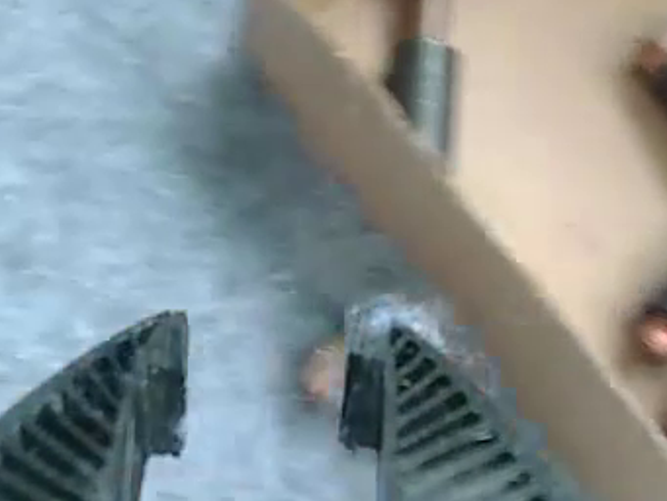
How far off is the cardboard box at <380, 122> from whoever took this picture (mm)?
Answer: 179
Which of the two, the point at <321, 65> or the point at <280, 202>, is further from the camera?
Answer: point at <280, 202>
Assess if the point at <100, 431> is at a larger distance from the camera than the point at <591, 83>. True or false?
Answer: false
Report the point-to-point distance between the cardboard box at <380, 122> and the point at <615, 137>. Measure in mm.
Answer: 85
